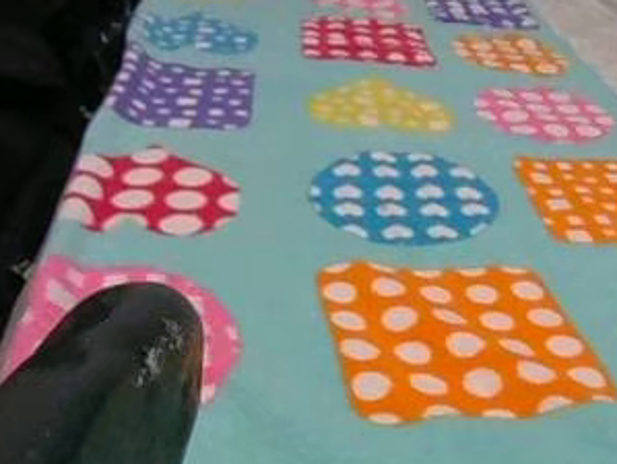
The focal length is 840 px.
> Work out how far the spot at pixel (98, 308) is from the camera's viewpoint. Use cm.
9.5 cm or so.
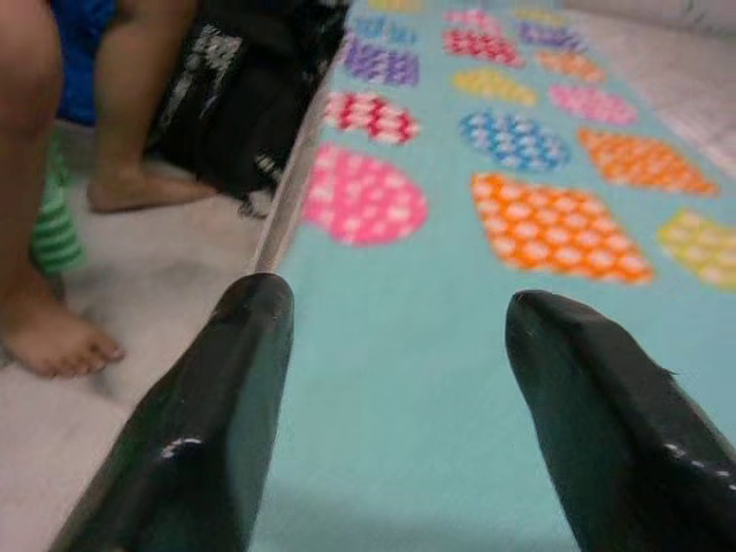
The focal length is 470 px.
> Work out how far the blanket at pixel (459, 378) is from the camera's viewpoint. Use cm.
27.1 cm or so.
